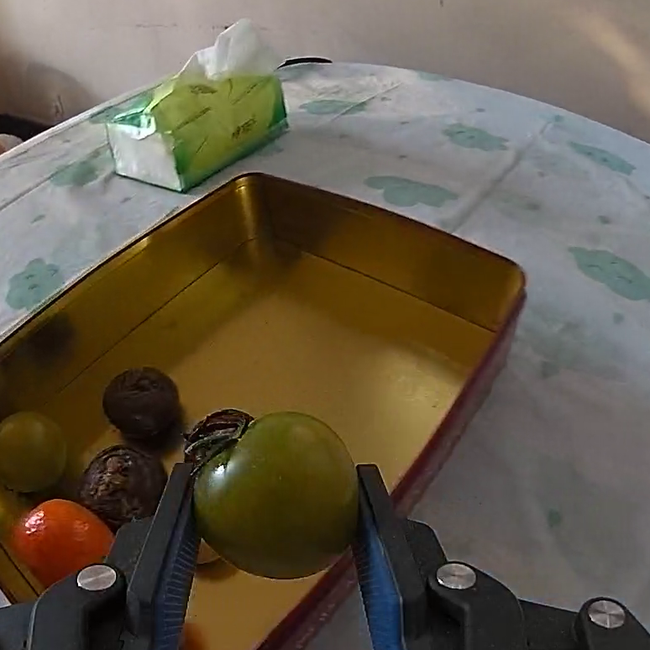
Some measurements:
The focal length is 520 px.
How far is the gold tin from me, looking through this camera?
Along the camera's viewing axis, the gold tin is 263 mm out.
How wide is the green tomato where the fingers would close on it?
In reality, the green tomato is 33 mm wide.
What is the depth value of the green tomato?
The camera's distance to the green tomato comes out to 95 mm.
